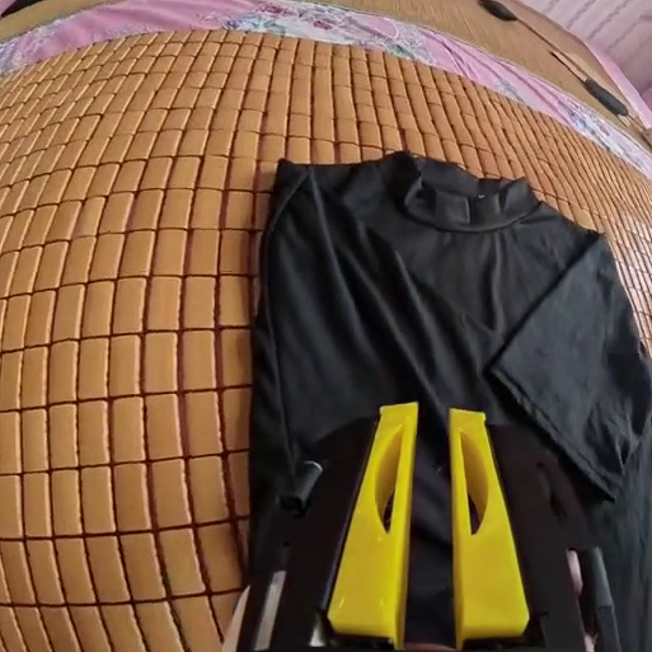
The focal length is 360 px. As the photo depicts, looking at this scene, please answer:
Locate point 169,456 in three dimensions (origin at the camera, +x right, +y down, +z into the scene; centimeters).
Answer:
(-11.3, 8.3, 23.3)

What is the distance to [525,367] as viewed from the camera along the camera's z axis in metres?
0.315

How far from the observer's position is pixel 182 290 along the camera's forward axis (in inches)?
11.30

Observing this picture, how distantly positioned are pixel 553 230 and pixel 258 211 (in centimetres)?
37.6

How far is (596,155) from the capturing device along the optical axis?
0.593 meters

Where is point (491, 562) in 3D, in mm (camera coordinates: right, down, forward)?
(31, 48, 56)

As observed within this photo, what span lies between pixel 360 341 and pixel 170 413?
155mm

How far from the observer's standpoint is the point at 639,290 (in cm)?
43.6

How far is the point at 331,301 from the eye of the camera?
29.6 cm

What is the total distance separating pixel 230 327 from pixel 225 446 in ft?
0.294

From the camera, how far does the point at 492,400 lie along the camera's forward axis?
0.967ft

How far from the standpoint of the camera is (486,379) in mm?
302

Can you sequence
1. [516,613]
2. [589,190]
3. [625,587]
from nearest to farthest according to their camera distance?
[516,613], [625,587], [589,190]

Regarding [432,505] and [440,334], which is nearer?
[432,505]

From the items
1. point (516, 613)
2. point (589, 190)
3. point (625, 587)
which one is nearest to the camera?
point (516, 613)

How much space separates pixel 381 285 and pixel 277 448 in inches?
6.44

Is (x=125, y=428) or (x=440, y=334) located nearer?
(x=125, y=428)

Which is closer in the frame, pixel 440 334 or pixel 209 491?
pixel 209 491

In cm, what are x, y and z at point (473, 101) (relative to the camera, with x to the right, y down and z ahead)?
(21.2, -39.3, 51.7)

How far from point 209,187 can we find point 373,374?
0.765ft

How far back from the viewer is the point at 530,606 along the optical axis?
0.145 ft

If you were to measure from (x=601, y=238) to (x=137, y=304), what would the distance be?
583 mm

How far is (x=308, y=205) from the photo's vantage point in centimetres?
31.5
